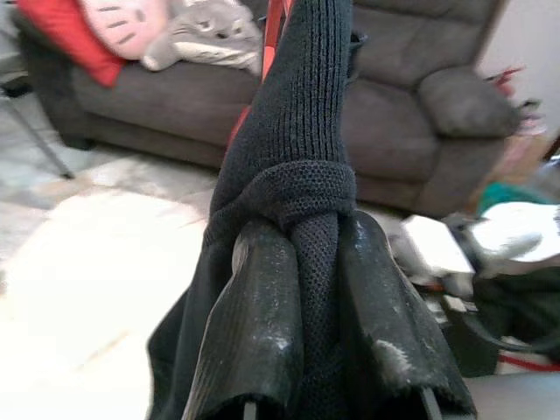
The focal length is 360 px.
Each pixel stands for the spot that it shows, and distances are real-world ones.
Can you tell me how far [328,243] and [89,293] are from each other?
1.13 metres

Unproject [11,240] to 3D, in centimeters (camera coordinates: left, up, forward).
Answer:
(87.7, -10.7, 112.7)

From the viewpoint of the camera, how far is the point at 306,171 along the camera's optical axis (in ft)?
0.25

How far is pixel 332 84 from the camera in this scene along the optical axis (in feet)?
0.27

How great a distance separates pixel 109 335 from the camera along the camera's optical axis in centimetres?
93.4

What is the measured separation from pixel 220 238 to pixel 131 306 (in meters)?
1.03

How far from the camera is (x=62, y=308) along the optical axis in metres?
0.97

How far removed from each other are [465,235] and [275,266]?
331mm

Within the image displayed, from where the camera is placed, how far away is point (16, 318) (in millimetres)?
932

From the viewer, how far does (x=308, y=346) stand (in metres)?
0.07

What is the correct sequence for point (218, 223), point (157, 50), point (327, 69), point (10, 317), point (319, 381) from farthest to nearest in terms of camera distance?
point (157, 50), point (10, 317), point (218, 223), point (327, 69), point (319, 381)

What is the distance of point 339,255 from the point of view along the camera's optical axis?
0.07 metres

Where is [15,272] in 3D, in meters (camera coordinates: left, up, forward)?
(0.797, -0.195, 1.038)

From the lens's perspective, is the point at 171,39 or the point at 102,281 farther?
the point at 171,39

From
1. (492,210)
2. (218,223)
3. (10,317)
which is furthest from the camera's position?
(10,317)

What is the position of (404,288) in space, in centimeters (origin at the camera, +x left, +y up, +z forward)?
(-2.2, -1.5, 6.3)

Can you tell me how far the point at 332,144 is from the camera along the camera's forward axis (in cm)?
8.1

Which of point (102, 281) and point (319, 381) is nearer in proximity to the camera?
point (319, 381)

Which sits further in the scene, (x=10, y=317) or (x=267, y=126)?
(x=10, y=317)

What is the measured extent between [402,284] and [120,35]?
1448 millimetres

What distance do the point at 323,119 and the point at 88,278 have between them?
3.836ft

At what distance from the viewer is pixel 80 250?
1136 mm

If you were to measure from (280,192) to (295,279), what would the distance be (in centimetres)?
2.0
